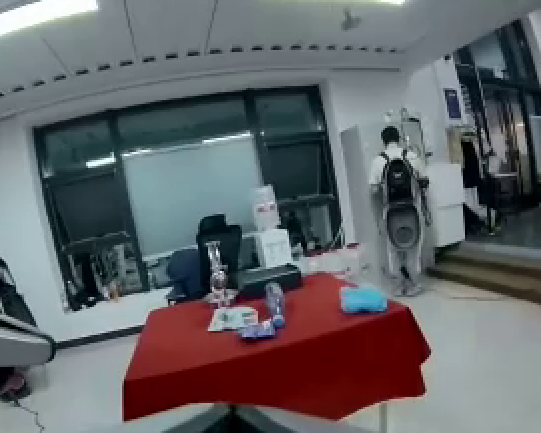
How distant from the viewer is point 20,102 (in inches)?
106.63

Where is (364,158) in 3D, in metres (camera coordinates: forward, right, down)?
(3.417, 1.054, -0.659)

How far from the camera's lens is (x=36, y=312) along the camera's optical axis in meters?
2.744

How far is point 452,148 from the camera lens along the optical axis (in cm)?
388.1

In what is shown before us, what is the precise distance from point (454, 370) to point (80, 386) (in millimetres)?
2820

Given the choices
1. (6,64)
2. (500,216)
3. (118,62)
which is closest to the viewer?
(6,64)

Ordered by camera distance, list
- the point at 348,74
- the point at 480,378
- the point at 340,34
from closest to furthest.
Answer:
the point at 480,378 → the point at 340,34 → the point at 348,74

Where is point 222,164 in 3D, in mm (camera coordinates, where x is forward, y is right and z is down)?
(3745, -584, -653)

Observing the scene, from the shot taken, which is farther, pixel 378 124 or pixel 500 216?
pixel 500 216

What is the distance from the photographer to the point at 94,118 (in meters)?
3.289

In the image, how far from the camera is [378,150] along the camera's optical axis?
11.285 feet

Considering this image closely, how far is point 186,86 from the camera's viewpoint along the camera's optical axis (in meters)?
3.403

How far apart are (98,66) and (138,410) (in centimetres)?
343.8

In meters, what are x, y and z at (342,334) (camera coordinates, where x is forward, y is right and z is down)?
(0.769, 0.198, 0.309)

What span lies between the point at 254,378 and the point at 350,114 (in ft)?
12.531

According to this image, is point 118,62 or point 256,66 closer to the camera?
point 118,62

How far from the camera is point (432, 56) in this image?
3.669 meters

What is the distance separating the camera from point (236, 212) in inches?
148.76

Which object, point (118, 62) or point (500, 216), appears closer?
point (118, 62)

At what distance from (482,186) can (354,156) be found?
2.412 metres

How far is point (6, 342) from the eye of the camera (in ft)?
0.574

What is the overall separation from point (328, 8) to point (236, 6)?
930 mm

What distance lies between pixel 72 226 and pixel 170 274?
1.446 meters
